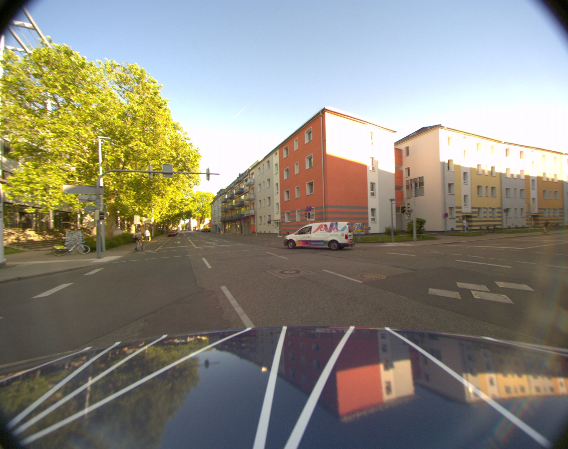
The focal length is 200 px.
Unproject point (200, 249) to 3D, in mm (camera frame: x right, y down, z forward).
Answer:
(-6846, 1848, 16197)

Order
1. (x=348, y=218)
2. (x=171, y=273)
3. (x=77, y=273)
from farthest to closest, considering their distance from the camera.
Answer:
(x=348, y=218)
(x=77, y=273)
(x=171, y=273)

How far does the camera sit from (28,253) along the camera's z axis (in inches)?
580

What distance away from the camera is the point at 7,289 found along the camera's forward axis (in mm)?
6347

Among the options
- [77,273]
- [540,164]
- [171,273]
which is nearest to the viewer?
[171,273]

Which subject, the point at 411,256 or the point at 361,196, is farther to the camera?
the point at 361,196

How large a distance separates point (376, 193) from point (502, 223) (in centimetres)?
2059

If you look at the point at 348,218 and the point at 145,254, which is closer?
the point at 145,254

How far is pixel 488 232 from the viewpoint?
24.6 metres

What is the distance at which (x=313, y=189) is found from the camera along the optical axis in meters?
20.1

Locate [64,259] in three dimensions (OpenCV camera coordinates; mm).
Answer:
(-13552, 2012, 12281)

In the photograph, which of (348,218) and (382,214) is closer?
(348,218)

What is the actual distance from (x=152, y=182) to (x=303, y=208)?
1985cm

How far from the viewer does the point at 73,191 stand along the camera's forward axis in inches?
455

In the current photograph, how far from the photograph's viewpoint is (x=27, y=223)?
90.8 ft

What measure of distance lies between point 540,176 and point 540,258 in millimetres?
35495

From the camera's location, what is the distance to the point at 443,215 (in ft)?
73.0

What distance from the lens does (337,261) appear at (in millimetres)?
9323

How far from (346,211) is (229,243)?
12445 mm

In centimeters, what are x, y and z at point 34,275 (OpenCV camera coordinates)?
(-1007, 196, 802)

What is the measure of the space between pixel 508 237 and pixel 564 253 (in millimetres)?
12446

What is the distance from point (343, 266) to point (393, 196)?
60.9ft

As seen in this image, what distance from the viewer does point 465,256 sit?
9.62 meters
